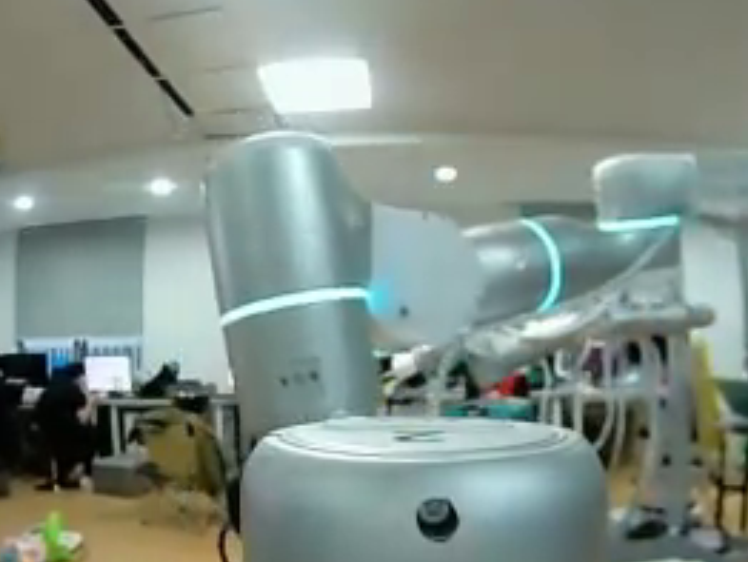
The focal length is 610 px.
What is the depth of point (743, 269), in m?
4.521
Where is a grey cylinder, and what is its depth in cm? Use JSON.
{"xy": [286, 218], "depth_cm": 35.8}
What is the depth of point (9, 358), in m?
4.594
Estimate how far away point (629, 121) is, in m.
3.853
